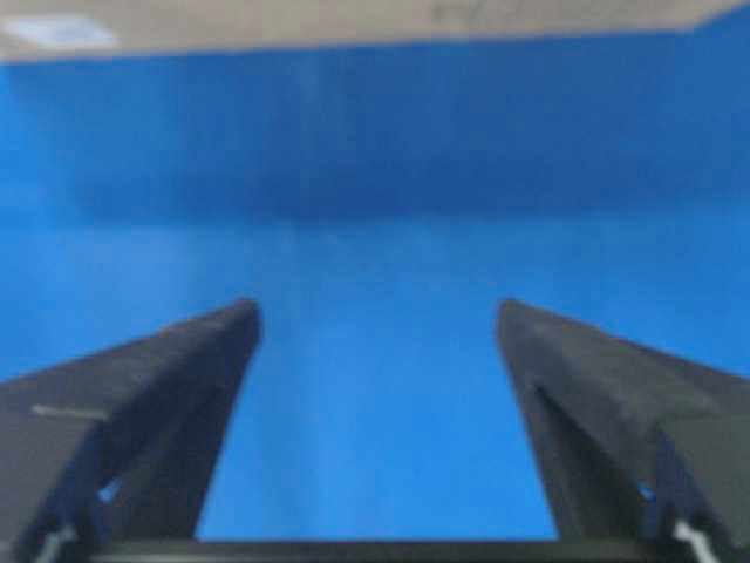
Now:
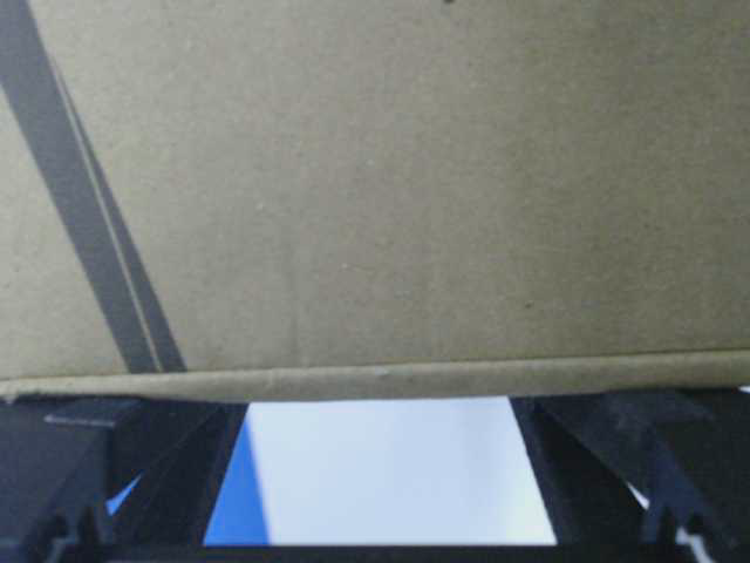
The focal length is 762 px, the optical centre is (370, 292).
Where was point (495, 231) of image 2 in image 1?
out of view
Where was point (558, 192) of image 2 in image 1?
out of view
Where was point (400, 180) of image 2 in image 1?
out of view
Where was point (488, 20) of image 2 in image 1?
out of view
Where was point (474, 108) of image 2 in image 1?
out of view
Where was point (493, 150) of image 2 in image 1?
out of view
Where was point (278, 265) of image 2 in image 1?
out of view
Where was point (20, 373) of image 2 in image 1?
out of view
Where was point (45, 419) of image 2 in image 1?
on the gripper
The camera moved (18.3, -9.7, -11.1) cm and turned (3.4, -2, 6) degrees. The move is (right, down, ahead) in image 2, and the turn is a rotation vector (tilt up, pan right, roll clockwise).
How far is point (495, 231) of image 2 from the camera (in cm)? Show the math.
Same point in image 1: out of view, so can't triangulate
Depth by eye ~ 9.5 cm
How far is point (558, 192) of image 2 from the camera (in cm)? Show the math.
Same point in image 1: out of view, so can't triangulate
Depth by eye ~ 9.3 cm
